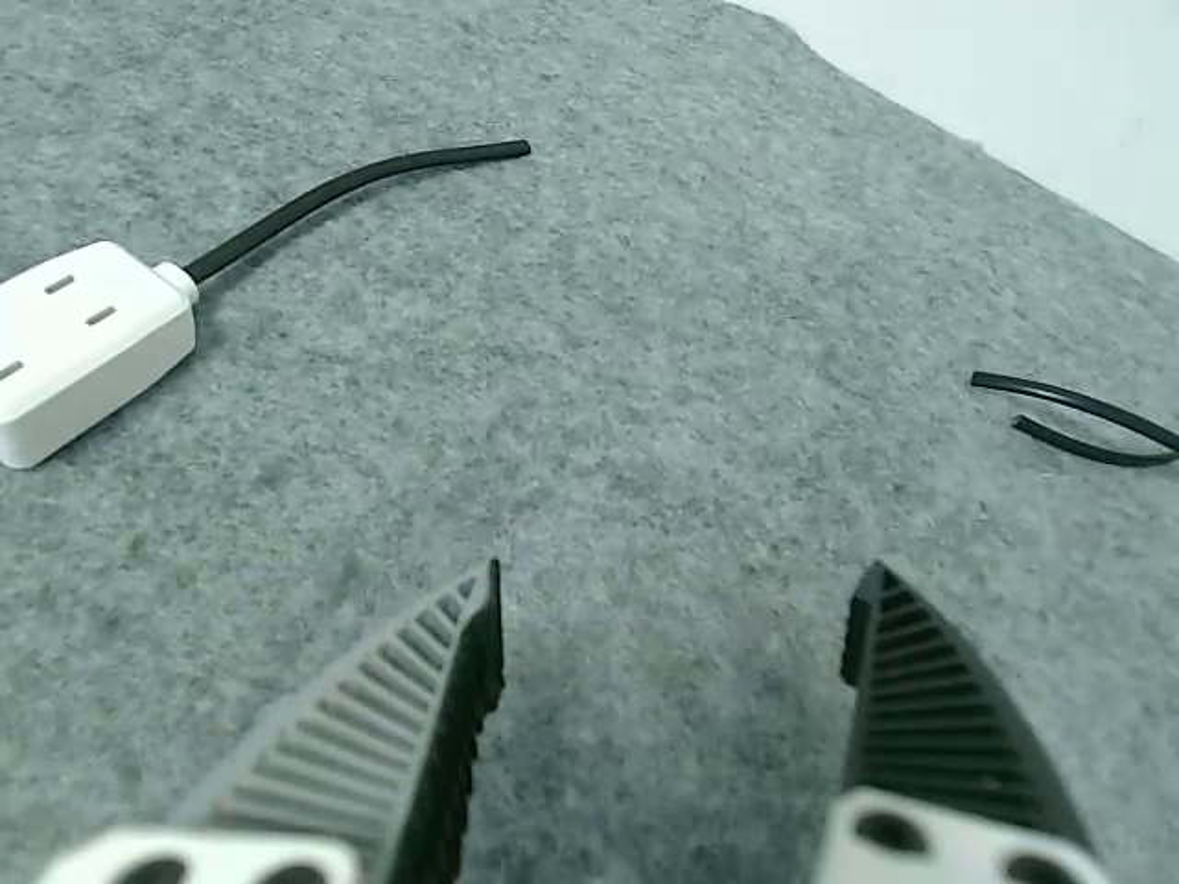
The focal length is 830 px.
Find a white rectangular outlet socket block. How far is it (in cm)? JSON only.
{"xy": [96, 326], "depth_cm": 17.2}
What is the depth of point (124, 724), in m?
0.151
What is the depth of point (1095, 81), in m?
0.347
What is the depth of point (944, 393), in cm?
27.3
